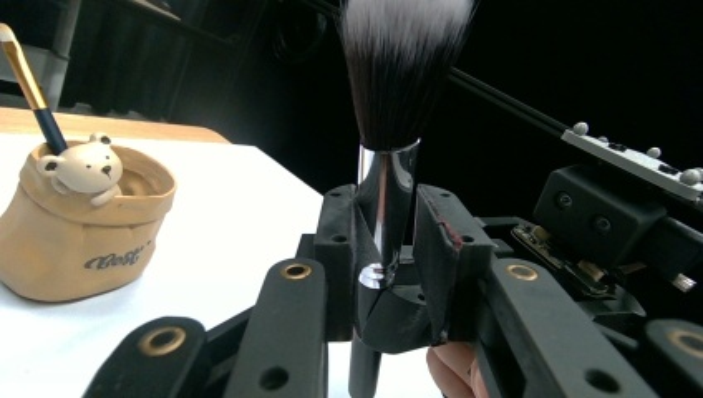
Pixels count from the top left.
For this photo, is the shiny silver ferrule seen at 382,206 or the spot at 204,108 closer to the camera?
The shiny silver ferrule seen at 382,206.
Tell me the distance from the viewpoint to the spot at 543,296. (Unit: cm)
Roughly 6.1 cm.
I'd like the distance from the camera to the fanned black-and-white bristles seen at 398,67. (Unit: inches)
The camera is 2.9 in from the fanned black-and-white bristles seen at 398,67.
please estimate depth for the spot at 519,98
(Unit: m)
Close to 0.924 m.
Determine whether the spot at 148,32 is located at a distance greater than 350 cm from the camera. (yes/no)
no
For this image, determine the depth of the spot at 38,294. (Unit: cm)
About 20.0 cm.
